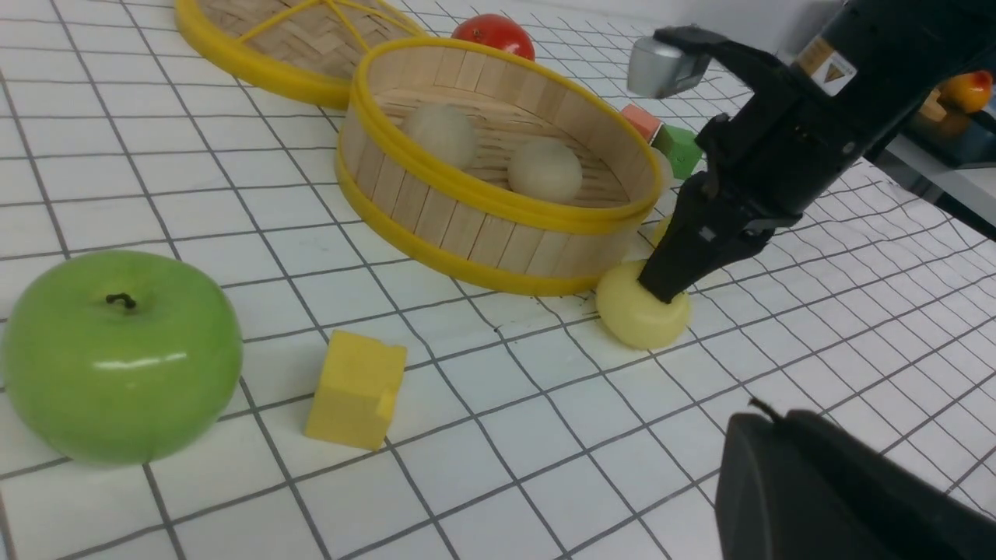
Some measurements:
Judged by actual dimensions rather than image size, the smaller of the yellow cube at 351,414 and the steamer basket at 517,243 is the yellow cube.
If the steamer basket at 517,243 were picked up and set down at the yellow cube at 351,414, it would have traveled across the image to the left.
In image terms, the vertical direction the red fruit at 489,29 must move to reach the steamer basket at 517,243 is down.
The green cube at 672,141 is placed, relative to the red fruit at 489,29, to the right in this shot.
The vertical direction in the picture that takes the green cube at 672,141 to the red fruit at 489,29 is up.
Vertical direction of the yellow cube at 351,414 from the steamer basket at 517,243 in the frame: down
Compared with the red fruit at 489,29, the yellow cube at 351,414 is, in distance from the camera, closer.
